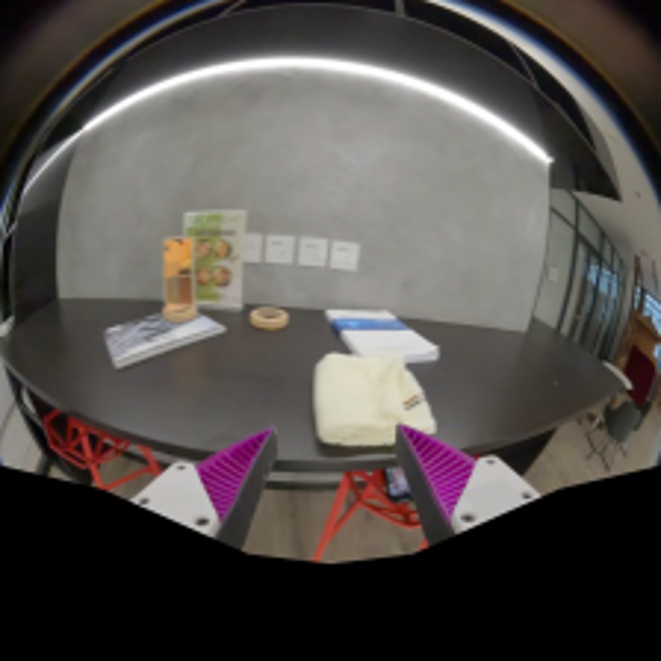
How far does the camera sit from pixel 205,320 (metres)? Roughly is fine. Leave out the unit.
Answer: 0.64
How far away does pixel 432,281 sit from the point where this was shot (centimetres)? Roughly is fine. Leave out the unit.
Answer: 86
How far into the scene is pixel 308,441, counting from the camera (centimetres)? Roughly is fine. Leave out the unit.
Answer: 33
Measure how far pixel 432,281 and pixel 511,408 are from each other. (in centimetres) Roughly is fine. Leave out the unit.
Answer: 55
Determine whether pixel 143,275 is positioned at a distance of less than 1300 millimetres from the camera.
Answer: Yes
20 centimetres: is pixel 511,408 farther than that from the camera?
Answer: Yes
